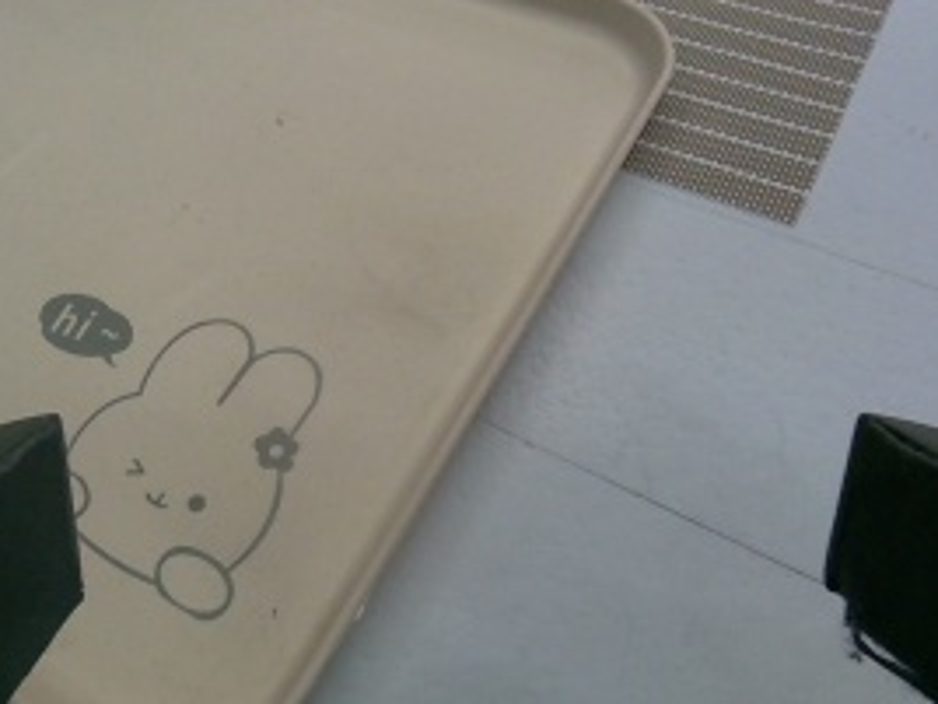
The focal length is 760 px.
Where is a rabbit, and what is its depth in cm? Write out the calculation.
Location: (183, 457)
Opposite edges: (124, 572), (250, 333)
Span in pixels = sqrt((250 - 124)^2 + (572 - 333)^2) = 270 px
Physical span ≈ 7.1 cm
Depth = focal length * physical span / span in pixels = 760 * 7.1 / 270 = 20.0 cm
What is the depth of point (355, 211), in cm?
23.1
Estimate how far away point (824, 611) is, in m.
0.17
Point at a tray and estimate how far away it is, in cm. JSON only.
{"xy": [173, 208], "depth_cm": 23.9}
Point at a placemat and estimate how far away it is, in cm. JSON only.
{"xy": [771, 33], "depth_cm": 25.5}
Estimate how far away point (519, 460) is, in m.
0.19
